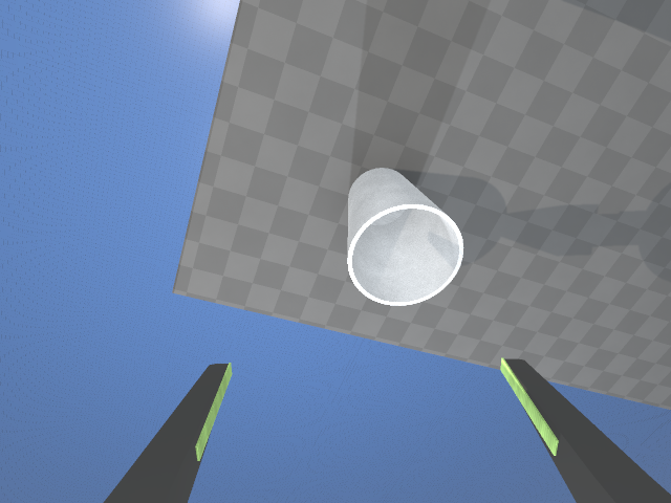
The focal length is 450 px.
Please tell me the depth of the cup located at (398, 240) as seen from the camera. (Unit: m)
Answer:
0.387 m.
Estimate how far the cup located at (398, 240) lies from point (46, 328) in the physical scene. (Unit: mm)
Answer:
1563 mm.
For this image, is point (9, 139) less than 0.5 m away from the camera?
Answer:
No.
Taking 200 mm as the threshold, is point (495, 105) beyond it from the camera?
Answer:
Yes.
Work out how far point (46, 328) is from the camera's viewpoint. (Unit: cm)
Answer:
152.2 cm.
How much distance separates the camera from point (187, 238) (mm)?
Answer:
406 mm.
